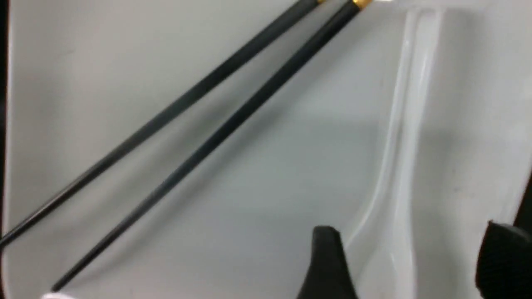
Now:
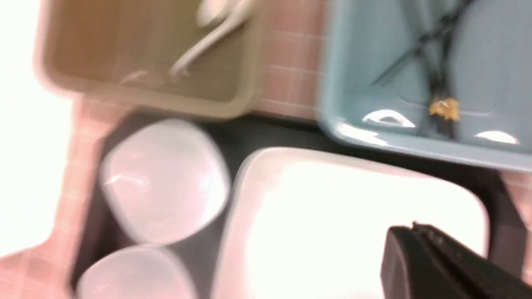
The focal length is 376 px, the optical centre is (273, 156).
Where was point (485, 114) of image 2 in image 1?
out of view
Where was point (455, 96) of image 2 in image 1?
out of view
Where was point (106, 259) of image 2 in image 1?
out of view
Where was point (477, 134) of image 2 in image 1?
out of view
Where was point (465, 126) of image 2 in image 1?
out of view
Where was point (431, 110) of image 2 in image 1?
out of view
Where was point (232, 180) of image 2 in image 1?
out of view
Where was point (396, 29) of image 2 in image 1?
out of view
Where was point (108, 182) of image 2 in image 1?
out of view
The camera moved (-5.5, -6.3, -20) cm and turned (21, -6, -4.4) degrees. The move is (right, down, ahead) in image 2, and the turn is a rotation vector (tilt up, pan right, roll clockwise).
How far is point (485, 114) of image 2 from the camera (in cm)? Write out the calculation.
In image 1: out of view, so can't triangulate
Estimated depth ≈ 36.6 cm
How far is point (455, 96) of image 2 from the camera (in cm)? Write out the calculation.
In image 1: out of view, so can't triangulate
Estimated depth ≈ 37.3 cm
